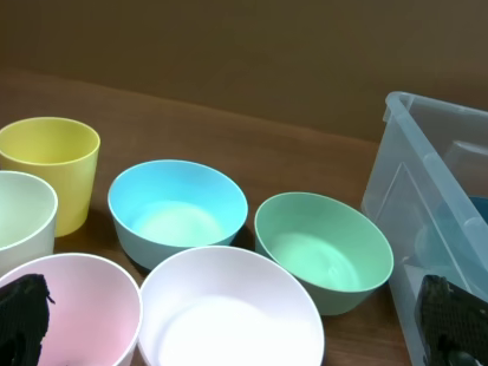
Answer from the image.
Q: how far ahead along the gripper direction is the yellow cup
A: 23.3 cm
Q: How far must I translate sideways so my jaws align with the yellow cup?
A: left: 16.4 cm
Q: How far left or right of the fingertips is the blue bowl at 177,203?
A: left: 5.8 cm
Q: What's the camera's distance to the blue bowl at 177,203?
A: 39.0 cm
